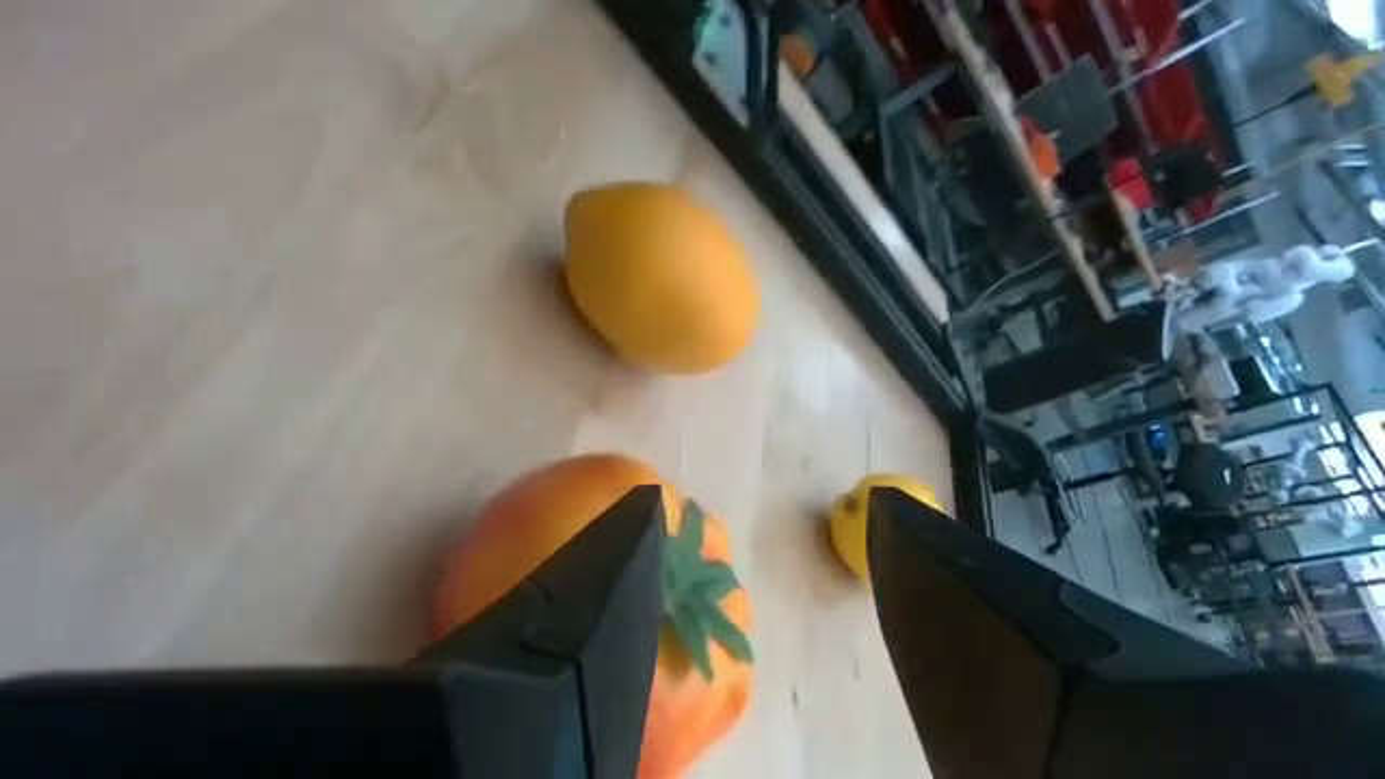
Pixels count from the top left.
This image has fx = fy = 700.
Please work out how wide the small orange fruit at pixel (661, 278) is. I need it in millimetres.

Roughly 68 millimetres.

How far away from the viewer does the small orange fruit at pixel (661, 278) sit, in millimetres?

It's about 229 millimetres away.

